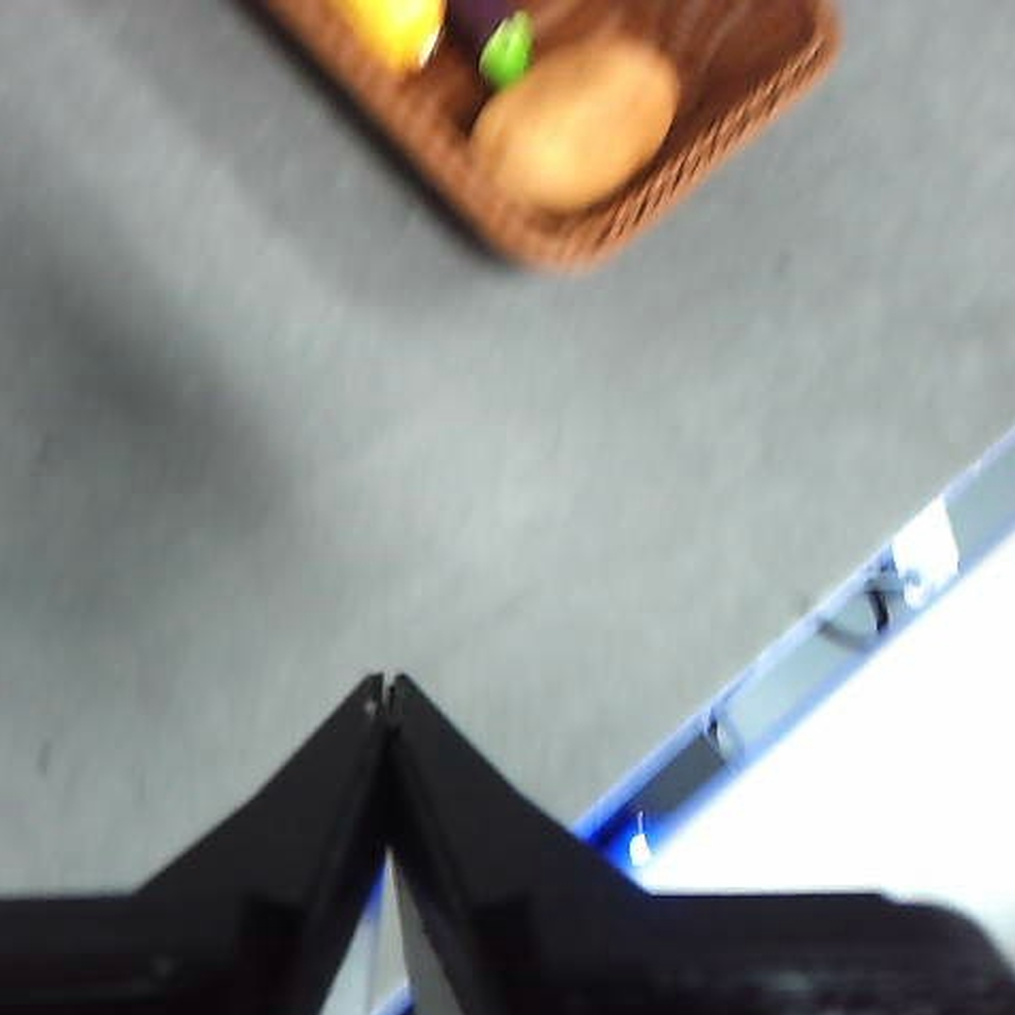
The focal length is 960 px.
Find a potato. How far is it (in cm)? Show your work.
Pixel: (575, 128)
Edge pixels: (537, 66), (630, 177)
Size in pixels = √((630 - 537)² + (177 - 66)²) = 145 px
True size ≈ 6.3 cm
Depth = focal length · true size / size in pixels = 960 · 6.3 / 145 = 41.7 cm
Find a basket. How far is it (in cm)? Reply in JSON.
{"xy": [745, 54], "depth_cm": 45.8}
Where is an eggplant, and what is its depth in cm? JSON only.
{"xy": [501, 37], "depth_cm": 44.0}
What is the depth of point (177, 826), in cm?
37.4
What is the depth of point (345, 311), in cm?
43.7
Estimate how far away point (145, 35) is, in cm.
46.3
